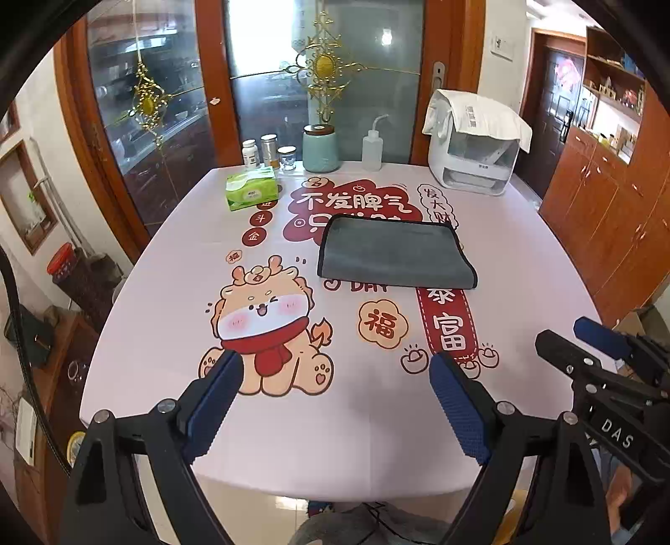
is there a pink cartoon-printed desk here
yes

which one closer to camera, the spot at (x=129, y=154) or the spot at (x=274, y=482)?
the spot at (x=274, y=482)

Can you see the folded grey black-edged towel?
yes

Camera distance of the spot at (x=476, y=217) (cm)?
59.8 centimetres

